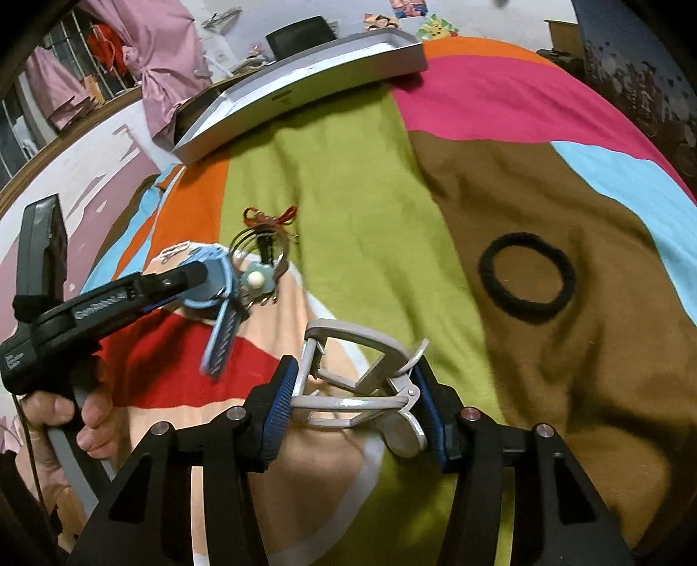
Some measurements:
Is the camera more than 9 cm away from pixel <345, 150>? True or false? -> True.
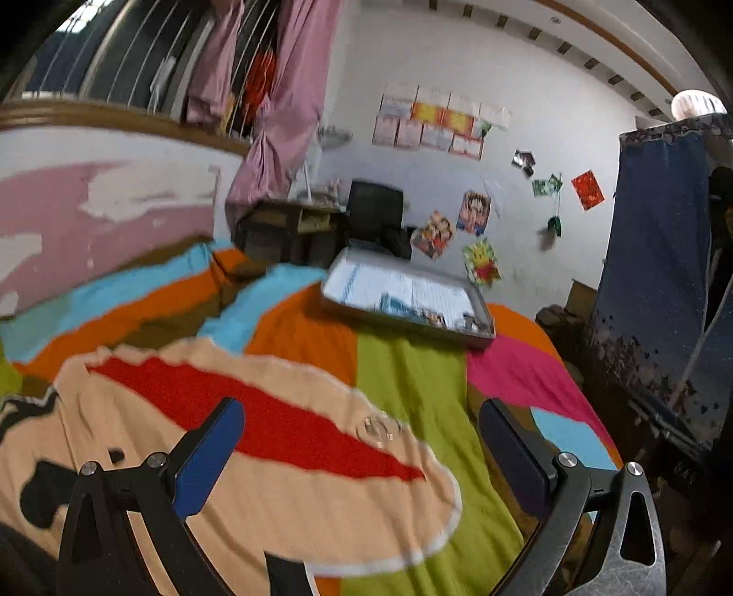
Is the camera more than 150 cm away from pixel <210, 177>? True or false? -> False.
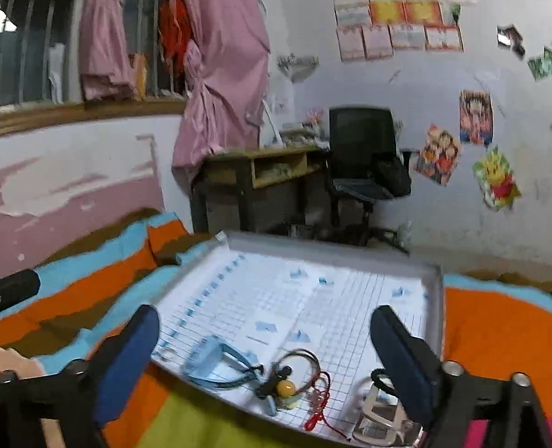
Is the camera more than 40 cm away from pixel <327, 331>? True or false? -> False.
